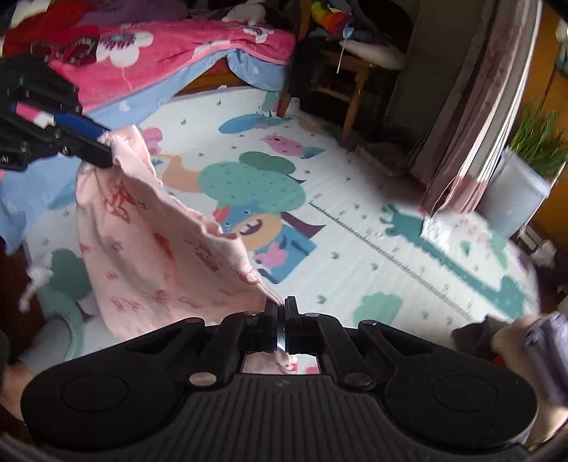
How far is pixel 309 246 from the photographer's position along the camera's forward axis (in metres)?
0.69

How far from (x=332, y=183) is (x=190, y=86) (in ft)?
2.09

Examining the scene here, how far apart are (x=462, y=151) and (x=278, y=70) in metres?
0.90

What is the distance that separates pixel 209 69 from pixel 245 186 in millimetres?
499

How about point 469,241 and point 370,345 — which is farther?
point 469,241

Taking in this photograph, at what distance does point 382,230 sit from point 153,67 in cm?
89.1

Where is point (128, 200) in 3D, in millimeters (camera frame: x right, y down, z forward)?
(-104, -27, 160)

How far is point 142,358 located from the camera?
6.0 centimetres

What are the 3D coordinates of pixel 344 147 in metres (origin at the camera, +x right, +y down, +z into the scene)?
(0.309, -0.434, 1.157)

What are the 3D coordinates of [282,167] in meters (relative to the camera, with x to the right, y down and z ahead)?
(0.014, -0.262, 0.932)

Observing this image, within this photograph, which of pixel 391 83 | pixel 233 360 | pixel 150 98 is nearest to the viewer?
pixel 233 360

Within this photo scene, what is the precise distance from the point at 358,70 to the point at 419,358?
1.16 meters

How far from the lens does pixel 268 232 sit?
69.6 cm

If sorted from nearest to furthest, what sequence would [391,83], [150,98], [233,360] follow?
1. [233,360]
2. [150,98]
3. [391,83]

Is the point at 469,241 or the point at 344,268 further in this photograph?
the point at 469,241

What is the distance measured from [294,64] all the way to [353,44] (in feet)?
1.03

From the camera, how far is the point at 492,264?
0.79 meters

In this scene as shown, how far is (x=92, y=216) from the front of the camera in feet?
0.53

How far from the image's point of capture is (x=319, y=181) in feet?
2.99

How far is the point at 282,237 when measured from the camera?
693 millimetres

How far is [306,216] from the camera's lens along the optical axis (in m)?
0.77

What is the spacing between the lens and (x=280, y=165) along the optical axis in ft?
3.08

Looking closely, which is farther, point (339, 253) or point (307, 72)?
point (307, 72)
